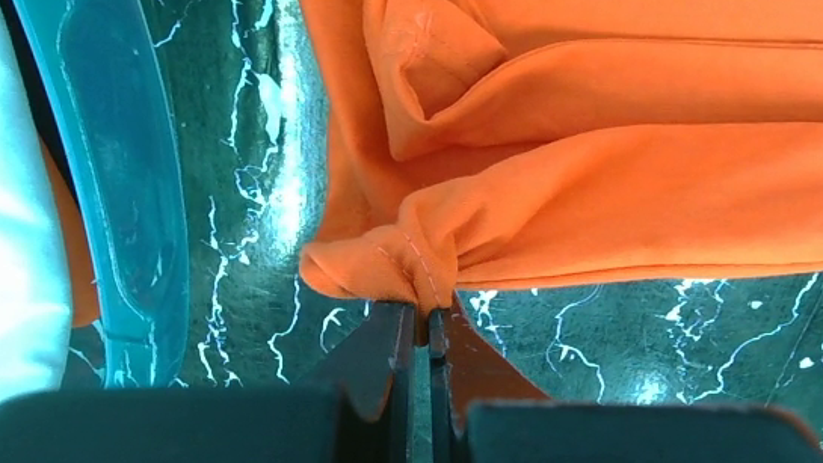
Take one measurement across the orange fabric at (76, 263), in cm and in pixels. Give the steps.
True size ≈ 5.9 cm
Opposite edges: (60, 173), (88, 323)
Apparent size = √((88 − 60)² + (323 − 173)²) = 153 px
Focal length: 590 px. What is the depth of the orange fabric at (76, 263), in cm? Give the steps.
Distance from the camera = focal length × true size / apparent size = 590 × 5.9 / 153 = 22.8 cm
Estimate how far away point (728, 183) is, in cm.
20.6
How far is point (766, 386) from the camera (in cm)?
28.8
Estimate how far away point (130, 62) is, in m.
0.14
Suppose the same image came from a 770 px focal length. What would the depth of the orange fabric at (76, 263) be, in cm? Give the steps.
Distance from the camera = focal length × true size / apparent size = 770 × 5.9 / 153 = 29.7 cm
